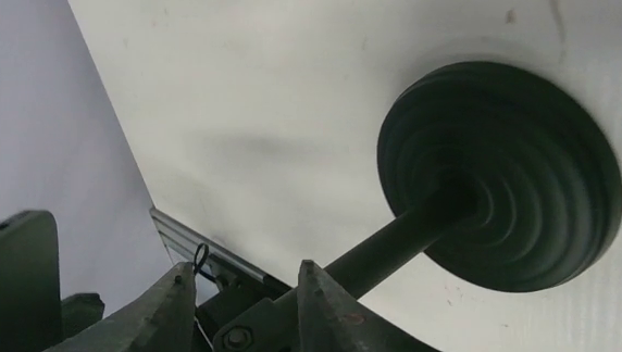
**Question:** Looking at this photo, is point x=78, y=230 or point x=139, y=300 farther from where the picture was taken? Answer in a sentence.
**Answer:** Of point x=78, y=230 and point x=139, y=300, the camera is farther from point x=78, y=230.

**Question:** Depth to point x=324, y=206, please. I need it in centimeters. A rough figure will do. Answer in a sentence.
**Answer:** From where the picture was taken, point x=324, y=206 is about 35 cm away.

**Question:** Of point x=554, y=291 and point x=291, y=301, which is a longer way from the camera? Answer in a sentence.
**Answer:** Between point x=554, y=291 and point x=291, y=301, the more distant from the lens is point x=554, y=291.

